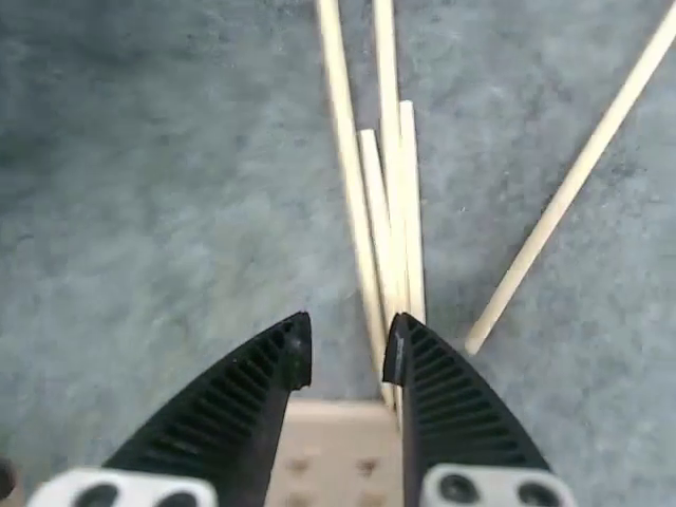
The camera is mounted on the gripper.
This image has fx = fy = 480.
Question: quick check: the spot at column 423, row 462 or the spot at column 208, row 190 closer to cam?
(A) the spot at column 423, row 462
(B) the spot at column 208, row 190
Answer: (A)

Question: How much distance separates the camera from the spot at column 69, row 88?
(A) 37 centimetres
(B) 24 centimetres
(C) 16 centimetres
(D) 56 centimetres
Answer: (C)

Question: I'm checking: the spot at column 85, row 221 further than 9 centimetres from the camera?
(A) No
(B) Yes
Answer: (B)

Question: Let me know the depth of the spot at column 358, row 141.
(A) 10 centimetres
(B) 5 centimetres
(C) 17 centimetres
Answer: (C)

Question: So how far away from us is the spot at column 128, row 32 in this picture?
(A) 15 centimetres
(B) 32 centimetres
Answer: (A)

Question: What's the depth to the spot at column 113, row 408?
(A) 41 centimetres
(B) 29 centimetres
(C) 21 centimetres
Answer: (C)

